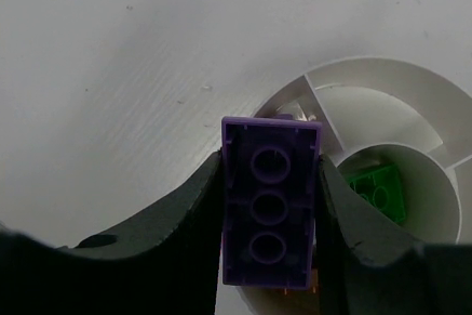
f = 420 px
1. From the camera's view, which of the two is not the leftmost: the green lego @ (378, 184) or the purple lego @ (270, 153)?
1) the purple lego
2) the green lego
2) the green lego
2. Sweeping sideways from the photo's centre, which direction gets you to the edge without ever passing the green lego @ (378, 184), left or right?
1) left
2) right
1) left
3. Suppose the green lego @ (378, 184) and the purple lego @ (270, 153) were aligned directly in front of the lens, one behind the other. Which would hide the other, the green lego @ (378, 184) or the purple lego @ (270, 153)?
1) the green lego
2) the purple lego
2) the purple lego
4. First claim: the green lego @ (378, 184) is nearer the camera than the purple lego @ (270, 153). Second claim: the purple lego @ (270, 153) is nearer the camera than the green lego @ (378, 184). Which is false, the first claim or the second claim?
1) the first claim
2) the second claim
1) the first claim
